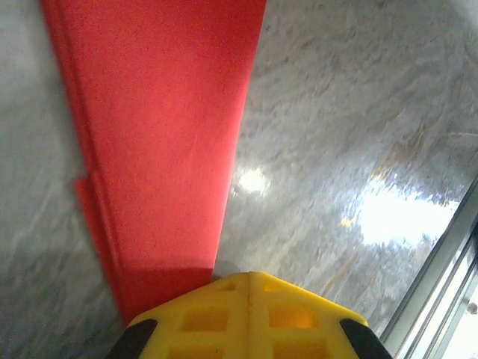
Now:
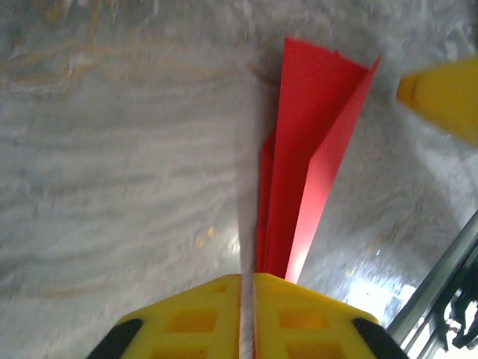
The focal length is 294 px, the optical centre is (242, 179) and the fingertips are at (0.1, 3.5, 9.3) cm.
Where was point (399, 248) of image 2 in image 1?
[427, 163]
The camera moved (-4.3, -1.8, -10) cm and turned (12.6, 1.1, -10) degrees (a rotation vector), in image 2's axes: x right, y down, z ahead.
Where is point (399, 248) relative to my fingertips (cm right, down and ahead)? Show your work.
In image 1: (427, 163)
Lens distortion: small
With the camera's turn undone = (427, 163) rotated by (-12.6, -1.1, 10) degrees = (418, 260)
Shift in x = 418 - 399 = 19 px
Pixels from centre = 418 - 242 = 176 px
Depth = (focal length × move right - pixels from centre × move ahead) / shift = (294 × (-4.3) - 176 × (-10)) / 19 = (-1264.2 - (-1760)) / 19 = 495.8 / 19 = 26.1 cm
Right of the camera ≈ 14.1 cm
Down from the camera ≈ 6.2 cm
Offset = (right, down, depth) - fingertips = (14.1, 6.2, 26.1) - (0.1, 3.5, 9.3) = (14.0, 2.7, 16.8) cm
Between the fingers? no
